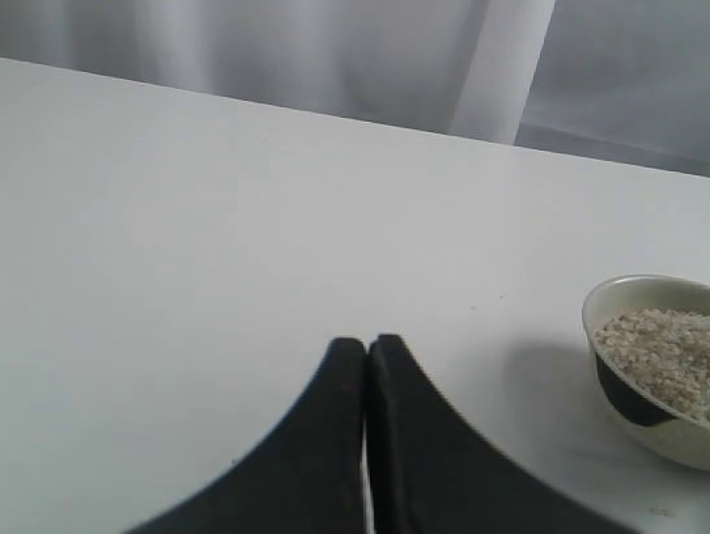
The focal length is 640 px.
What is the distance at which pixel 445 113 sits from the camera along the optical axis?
700mm

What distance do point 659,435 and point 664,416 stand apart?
0.017 meters

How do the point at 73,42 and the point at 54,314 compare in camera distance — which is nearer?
the point at 54,314

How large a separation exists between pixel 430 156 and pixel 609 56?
22.9 cm

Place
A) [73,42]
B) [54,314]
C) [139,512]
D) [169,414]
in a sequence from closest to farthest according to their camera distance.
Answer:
[139,512], [169,414], [54,314], [73,42]

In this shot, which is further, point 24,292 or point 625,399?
point 24,292

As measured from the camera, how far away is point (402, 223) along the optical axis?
1.644 ft

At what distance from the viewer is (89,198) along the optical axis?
0.486 metres

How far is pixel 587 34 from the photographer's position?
64.6cm

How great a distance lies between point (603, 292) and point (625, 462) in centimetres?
9.1

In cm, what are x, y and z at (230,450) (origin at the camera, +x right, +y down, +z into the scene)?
(-6.1, 9.0, 32.2)

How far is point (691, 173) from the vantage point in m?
0.720

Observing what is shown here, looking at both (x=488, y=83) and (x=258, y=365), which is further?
(x=488, y=83)

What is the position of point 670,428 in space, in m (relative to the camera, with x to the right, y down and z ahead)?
(0.146, 0.074, 0.303)

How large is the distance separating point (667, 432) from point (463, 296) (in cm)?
15.8

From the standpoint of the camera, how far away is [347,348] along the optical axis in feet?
0.365

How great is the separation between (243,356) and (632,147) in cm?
55.0

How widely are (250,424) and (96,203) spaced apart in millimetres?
240

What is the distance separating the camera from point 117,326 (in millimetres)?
382

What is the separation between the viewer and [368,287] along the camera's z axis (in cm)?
43.2

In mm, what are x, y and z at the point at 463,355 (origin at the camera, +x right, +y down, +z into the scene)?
(65, 53, 390)

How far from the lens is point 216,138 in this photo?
1.918 ft

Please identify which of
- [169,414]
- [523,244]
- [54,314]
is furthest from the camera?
[523,244]
